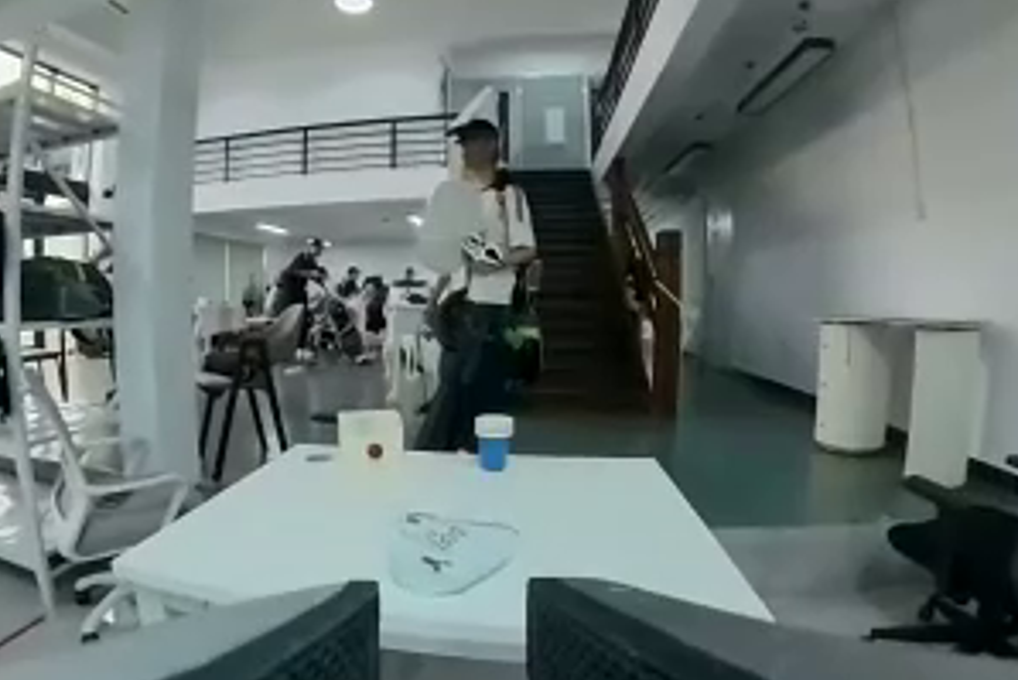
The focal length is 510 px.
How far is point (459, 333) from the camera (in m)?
2.233
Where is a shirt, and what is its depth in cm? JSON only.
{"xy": [459, 210], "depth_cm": 218.0}
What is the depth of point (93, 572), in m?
1.642
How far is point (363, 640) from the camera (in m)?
0.088
